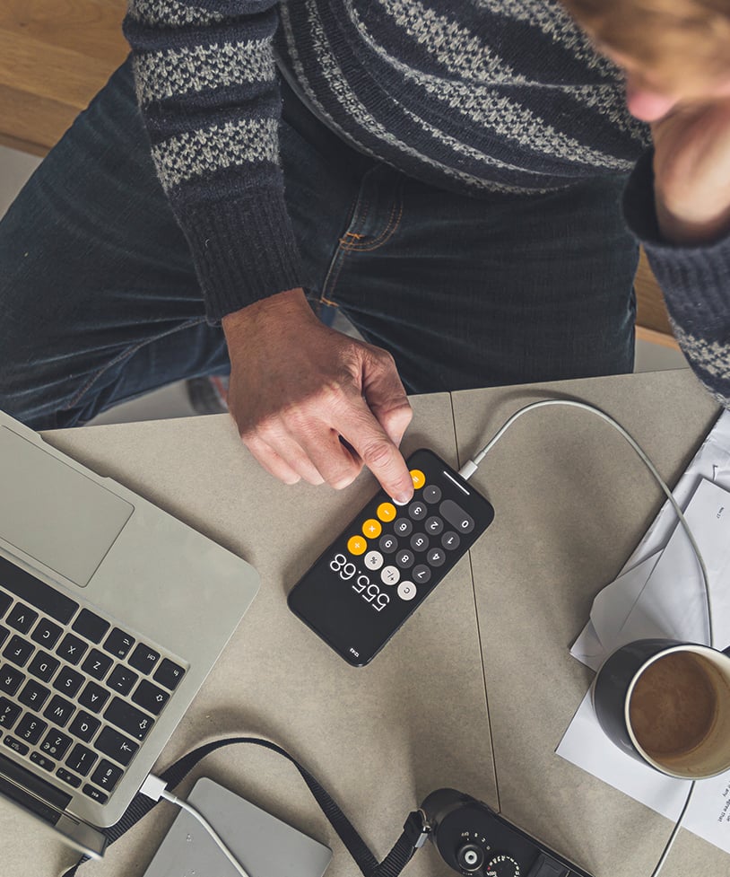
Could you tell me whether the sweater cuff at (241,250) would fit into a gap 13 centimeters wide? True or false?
true
